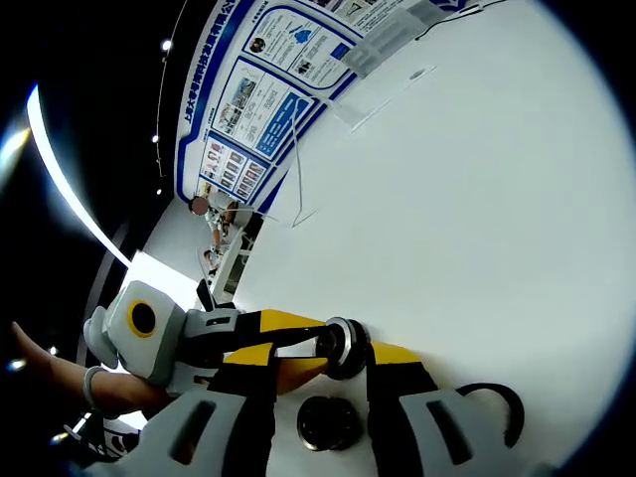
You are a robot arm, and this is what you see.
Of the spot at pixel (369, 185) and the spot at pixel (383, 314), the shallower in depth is the spot at pixel (383, 314).
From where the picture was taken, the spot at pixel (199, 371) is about 11.8 cm away.
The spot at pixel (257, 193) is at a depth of 332.5 cm.
